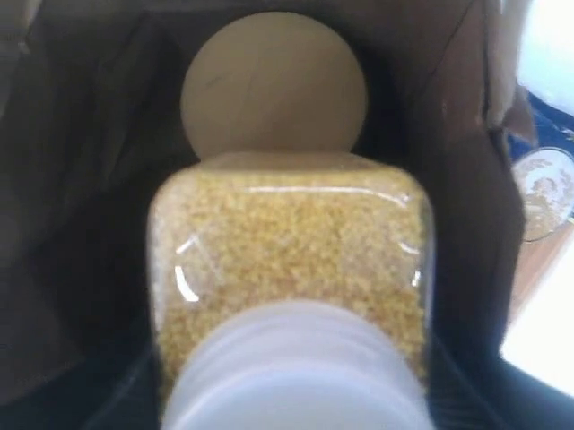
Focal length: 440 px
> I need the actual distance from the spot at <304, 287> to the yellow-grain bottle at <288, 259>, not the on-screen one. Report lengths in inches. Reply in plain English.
Going straight from the spot at <304, 287> to the yellow-grain bottle at <288, 259> covers 0.2in.
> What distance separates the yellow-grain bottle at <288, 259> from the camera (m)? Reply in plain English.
The camera sees the yellow-grain bottle at <288, 259> at a depth of 0.076m.
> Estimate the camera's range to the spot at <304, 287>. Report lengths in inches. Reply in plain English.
The camera sees the spot at <304, 287> at a depth of 3.0in.
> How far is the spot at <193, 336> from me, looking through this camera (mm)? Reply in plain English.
Looking through the camera, the spot at <193, 336> is about 77mm away.
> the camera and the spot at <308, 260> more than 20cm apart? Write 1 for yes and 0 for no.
0
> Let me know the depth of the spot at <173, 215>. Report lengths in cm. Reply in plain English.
From where the picture was taken, the spot at <173, 215> is about 7.6cm away.
